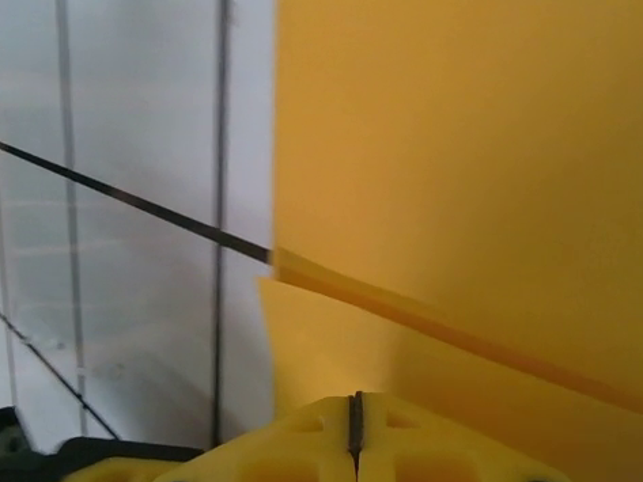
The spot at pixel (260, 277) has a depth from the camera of 135 mm.
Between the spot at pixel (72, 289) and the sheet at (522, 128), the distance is 204 mm.
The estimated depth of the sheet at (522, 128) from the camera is 81 mm.
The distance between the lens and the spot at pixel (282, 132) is 121 mm.
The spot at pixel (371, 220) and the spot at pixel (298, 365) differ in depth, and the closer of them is the spot at pixel (371, 220).
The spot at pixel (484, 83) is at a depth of 85 mm.
